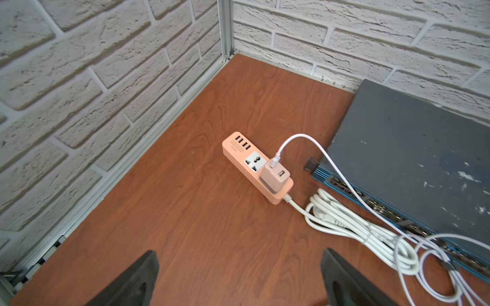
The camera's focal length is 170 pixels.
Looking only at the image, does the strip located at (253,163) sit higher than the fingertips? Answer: yes
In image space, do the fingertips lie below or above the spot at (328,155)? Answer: below
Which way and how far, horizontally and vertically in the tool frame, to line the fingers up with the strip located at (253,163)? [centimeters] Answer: right: 2.3 centimeters and down: 7.1 centimeters
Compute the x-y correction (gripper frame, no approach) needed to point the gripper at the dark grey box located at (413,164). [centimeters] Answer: right: 31.9 centimeters and down: 6.5 centimeters
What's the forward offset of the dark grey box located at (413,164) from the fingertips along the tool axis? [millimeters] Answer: 216 millimeters
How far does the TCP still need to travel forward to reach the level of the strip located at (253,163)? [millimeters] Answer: 229 millimeters
